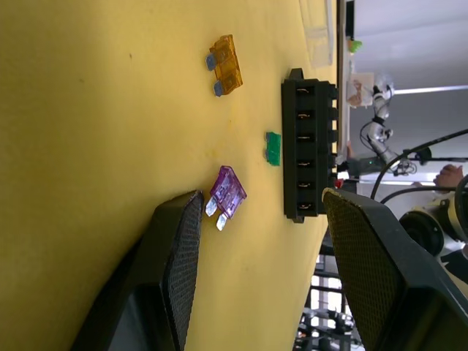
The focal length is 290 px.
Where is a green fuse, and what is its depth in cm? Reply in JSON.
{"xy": [273, 139], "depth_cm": 16.4}
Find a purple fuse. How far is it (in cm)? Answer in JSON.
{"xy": [228, 193], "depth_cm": 11.0}
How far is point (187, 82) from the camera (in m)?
0.093
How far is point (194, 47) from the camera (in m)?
0.096
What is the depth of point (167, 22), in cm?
8.4
